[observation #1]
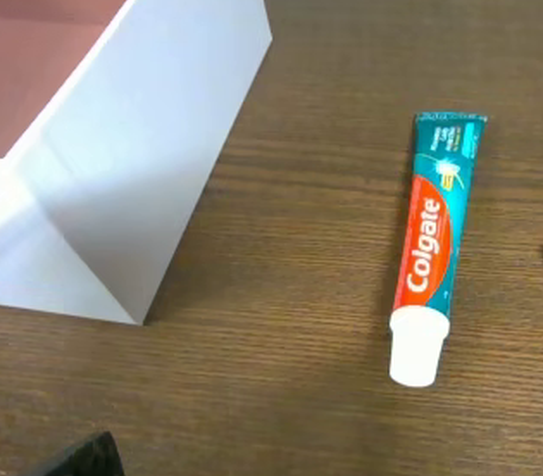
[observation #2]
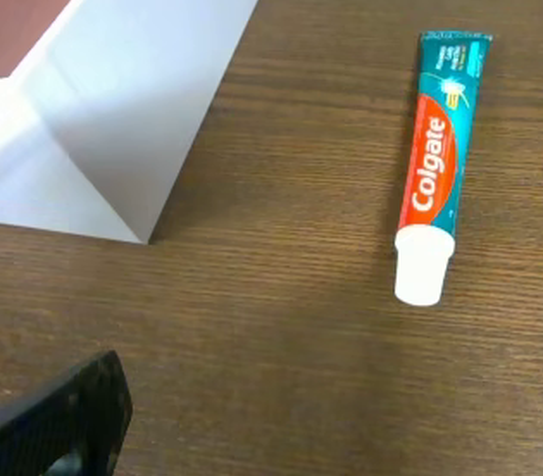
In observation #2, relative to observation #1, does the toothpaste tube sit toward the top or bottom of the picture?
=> Top
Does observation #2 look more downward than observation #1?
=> Yes
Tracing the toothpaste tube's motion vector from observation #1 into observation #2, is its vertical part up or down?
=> Up
